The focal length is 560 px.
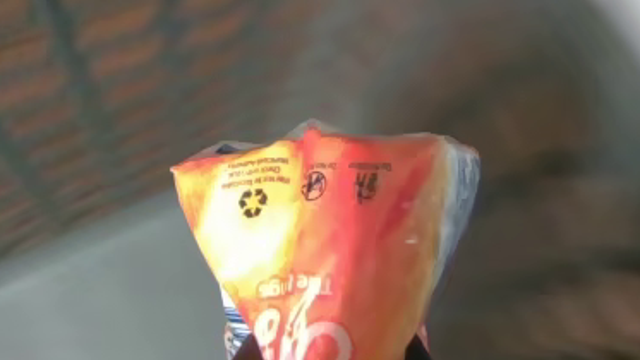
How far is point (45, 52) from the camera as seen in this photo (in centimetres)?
18.4

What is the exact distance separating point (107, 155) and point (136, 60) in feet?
0.238

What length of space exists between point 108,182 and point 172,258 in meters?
0.073

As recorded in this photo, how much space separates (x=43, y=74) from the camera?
7.59 inches

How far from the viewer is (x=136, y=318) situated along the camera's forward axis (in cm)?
33.6

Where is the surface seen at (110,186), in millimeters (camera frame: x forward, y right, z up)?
(304, -114, -3)

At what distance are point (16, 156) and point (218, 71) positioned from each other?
0.301ft

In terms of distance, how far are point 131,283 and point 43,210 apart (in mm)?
76

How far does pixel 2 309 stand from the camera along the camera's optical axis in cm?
32.1

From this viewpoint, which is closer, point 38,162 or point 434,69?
point 434,69

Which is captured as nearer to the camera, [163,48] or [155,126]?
[163,48]

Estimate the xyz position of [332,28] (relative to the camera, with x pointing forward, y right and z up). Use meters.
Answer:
(0.246, 0.005, 0.067)

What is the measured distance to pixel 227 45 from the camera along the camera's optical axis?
0.771ft

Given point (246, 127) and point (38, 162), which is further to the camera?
point (246, 127)

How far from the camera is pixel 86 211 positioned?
0.318 m

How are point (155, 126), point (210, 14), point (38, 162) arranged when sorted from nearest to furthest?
point (210, 14), point (38, 162), point (155, 126)

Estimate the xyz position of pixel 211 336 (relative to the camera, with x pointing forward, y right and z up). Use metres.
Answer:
(0.342, -0.066, -0.095)

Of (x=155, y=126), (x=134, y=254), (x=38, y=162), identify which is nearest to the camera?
(x=38, y=162)

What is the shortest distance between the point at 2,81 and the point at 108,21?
41 mm

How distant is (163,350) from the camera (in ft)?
1.093

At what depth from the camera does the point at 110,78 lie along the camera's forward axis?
0.706 feet

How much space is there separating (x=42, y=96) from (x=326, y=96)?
0.426 feet

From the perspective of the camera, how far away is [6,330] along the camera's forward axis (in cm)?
31.9
